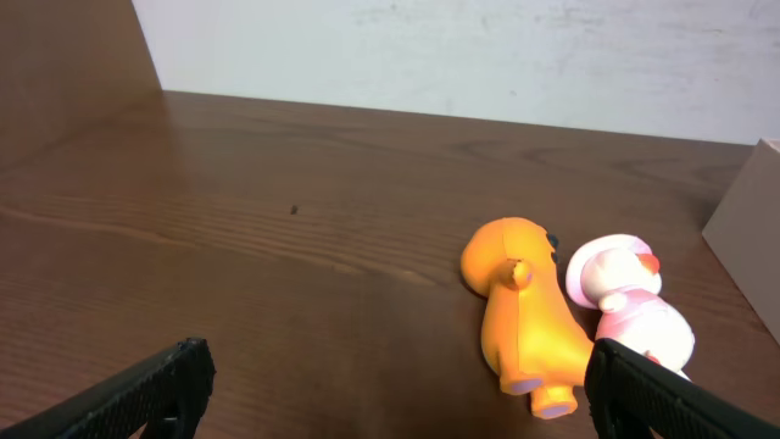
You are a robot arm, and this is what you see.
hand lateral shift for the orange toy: Right by 82 millimeters.
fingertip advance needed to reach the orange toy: 98 millimeters.
